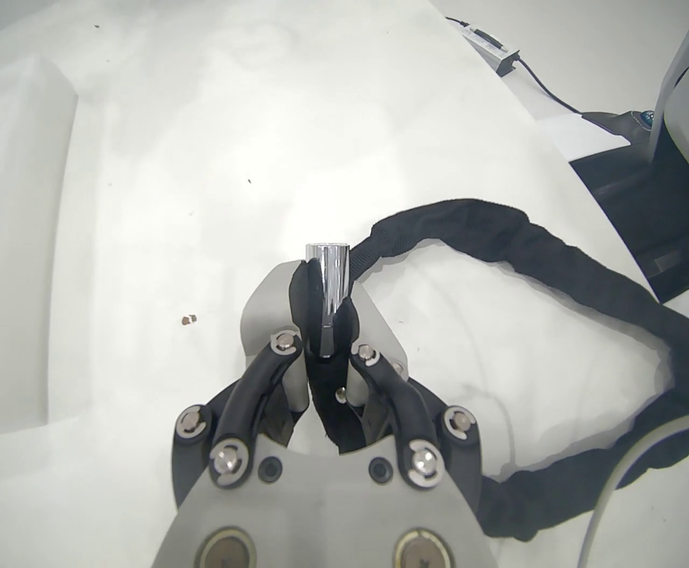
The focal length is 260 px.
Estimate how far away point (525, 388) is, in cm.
13.8
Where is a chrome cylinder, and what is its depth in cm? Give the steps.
Location: (329, 261)
Opposite edges: (327, 243), (329, 356)
Size in the image = sqrt((329 - 327)**2 + (356 - 243)**2) = 113 px
Real size ~ 4.9 cm
Depth = focal length * real size / size in the image = 260 * 4.9 / 113 = 11.3 cm
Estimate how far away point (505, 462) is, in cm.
12.8
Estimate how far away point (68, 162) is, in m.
0.202
